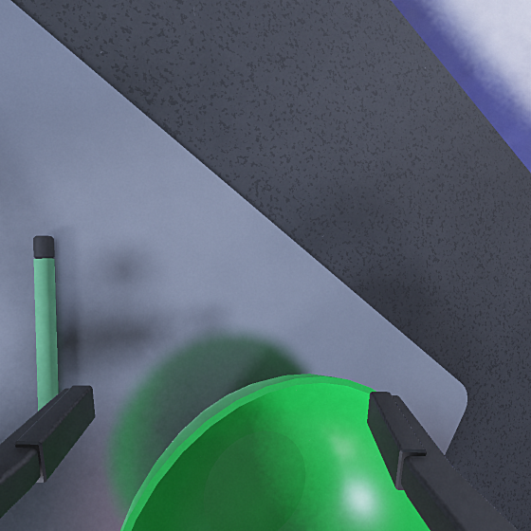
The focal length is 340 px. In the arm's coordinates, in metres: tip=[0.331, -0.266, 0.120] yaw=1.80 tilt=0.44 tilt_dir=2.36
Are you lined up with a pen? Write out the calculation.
Pen: at (45, 319)
Where the gripper would land: (187, 347)
Offset right in the image ≈ -0.068 m
Offset up in the image ≈ 0.019 m
Image right, in the arm's axes = (cos(yaw), sin(yaw)) = (cos(1.80), sin(1.80)) = (-0.227, 0.974)
Image up, in the arm's axes = (-sin(yaw), cos(yaw)) = (-0.974, -0.227)
Move = offset right × image right + offset up × image up = -0.068 × (-0.227, 0.974) + 0.019 × (-0.974, -0.227) = (-0.003, -0.071) m
Goal = tip + move = (0.331, -0.266) + (-0.003, -0.071) = (0.328, -0.337) m
Distance to move = √((-0.003)² + (-0.071)²) = 0.071 m
Lined up (within 0.02 m)? 0.071 ≥ 0.02, so no
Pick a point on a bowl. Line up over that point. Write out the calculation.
Bowl: at (276, 466)
Where the gripper would land: (187, 347)
Offset right in the image ≈ 0.055 m
Offset up in the image ≈ -0.076 m
Image right, in the arm's axes = (cos(yaw), sin(yaw)) = (cos(1.80), sin(1.80)) = (-0.227, 0.974)
Image up, in the arm's axes = (-sin(yaw), cos(yaw)) = (-0.974, -0.227)
Move = offset right × image right + offset up × image up = 0.055 × (-0.227, 0.974) + (-0.076) × (-0.974, -0.227) = (0.062, 0.071) m
Goal = tip + move = (0.331, -0.266) + (0.062, 0.071) = (0.393, -0.195) m
Distance to move = √(0.062² + 0.071²) = 0.094 m
Lined up before moving (within 0.02 m)? 0.094 ≥ 0.02, so no
